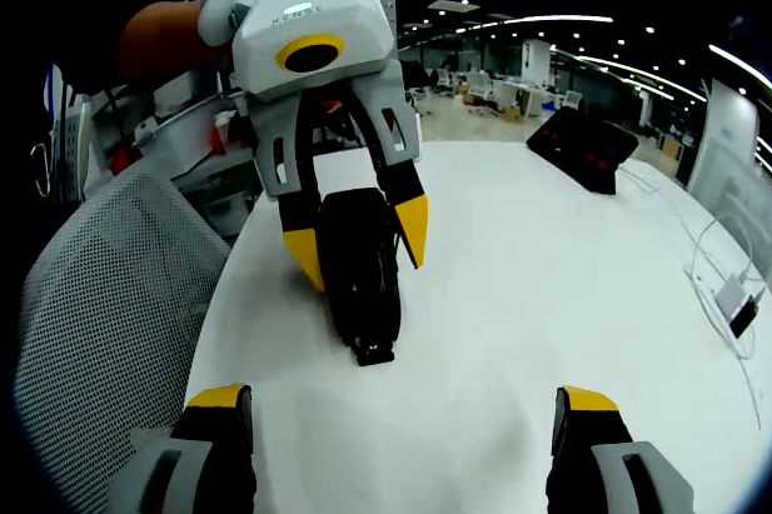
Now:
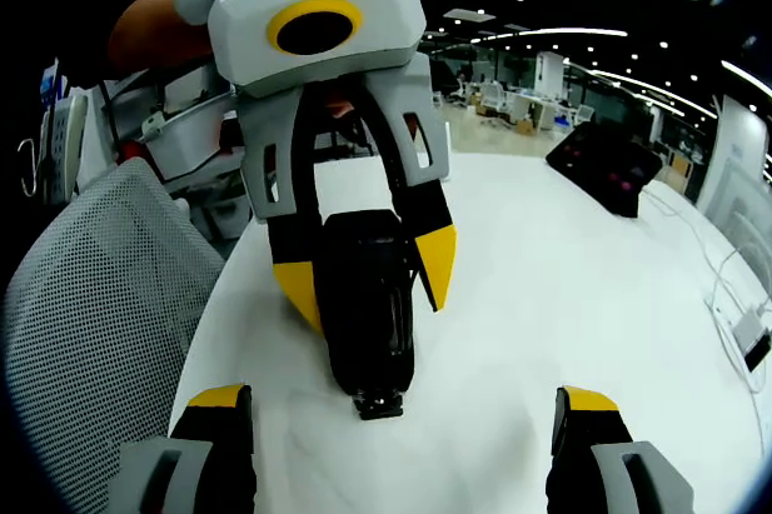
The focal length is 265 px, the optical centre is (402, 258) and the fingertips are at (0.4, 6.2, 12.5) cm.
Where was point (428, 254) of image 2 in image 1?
[406, 219]
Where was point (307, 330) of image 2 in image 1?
[308, 301]
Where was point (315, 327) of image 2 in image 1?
[318, 284]
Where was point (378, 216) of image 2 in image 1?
[366, 193]
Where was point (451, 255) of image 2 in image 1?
[424, 219]
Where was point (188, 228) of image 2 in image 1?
[195, 221]
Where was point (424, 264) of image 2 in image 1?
[404, 228]
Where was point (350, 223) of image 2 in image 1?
[344, 199]
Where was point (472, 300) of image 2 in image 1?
[454, 277]
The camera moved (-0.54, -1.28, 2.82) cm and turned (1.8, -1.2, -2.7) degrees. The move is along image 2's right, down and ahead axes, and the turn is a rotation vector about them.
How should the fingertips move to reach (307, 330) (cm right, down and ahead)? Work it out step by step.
Same point in image 1: (308, 301)
Lens distortion: too large to triangulate
Depth by eye ≈ 18.1 cm
Right of the camera ≈ -7.0 cm
Down from the camera ≈ 5.3 cm
From the fingertips = (right, down, depth) - fingertips = (-7.0, 5.3, 18.1) - (0.4, 6.2, 12.5) = (-7.4, -0.9, 5.6) cm
Would the fingertips close on that exact spot? no
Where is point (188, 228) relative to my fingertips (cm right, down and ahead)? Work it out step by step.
Same point in image 1: (195, 221)
Lens distortion: too large to triangulate
Depth by eye ≈ 21.6 cm
Right of the camera ≈ -23.1 cm
Down from the camera ≈ -3.2 cm
From the fingertips = (right, down, depth) - fingertips = (-23.1, -3.2, 21.6) - (0.4, 6.2, 12.5) = (-23.5, -9.4, 9.1) cm
Would the fingertips close on that exact spot? no
